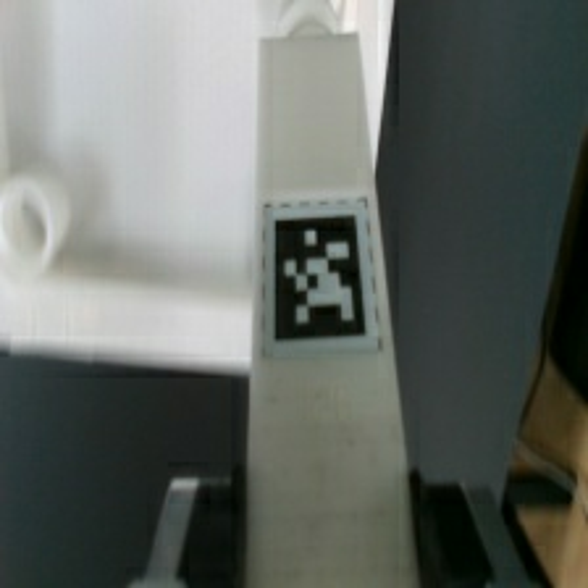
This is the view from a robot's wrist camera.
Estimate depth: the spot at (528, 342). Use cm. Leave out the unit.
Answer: 32.5
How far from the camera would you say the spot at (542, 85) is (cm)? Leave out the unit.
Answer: 28.4
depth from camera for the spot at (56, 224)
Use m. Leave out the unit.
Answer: 0.255
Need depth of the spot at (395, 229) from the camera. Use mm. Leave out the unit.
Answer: 295
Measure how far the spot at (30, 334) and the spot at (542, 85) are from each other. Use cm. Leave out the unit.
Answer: 34.5
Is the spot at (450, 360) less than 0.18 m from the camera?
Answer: No.
